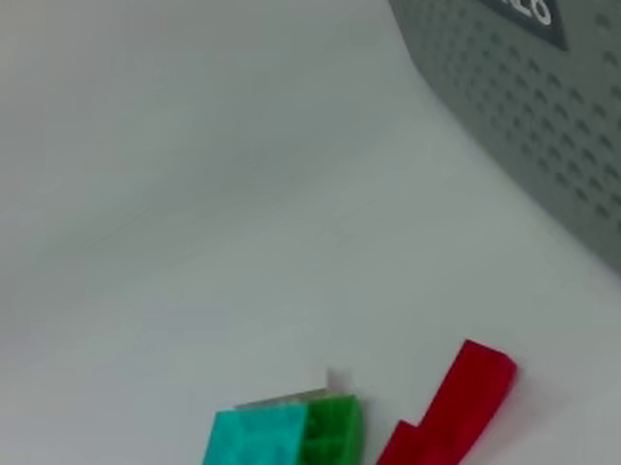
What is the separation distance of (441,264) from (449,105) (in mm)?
75

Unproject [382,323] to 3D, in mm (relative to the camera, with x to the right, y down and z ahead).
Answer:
(24, 30, 380)

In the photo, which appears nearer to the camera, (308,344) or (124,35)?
(308,344)

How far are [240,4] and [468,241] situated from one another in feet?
0.756

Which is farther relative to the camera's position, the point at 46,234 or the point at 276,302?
the point at 46,234

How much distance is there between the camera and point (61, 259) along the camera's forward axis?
1.558 ft

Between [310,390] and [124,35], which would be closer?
[310,390]

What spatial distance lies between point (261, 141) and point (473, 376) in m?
0.180

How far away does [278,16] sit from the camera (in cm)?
54.8

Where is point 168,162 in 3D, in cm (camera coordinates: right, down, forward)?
(-6.1, -3.0, 49.6)

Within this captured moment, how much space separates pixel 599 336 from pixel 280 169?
0.165 metres

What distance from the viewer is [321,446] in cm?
33.9

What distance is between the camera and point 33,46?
62.5 cm

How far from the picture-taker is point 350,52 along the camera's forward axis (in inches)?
19.76

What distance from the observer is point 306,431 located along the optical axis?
34.5cm

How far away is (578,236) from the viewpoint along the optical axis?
0.363 m

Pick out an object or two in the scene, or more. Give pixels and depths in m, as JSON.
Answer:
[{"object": "dark red bar", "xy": [451, 416], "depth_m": 0.328}]

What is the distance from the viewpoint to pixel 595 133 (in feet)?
0.985
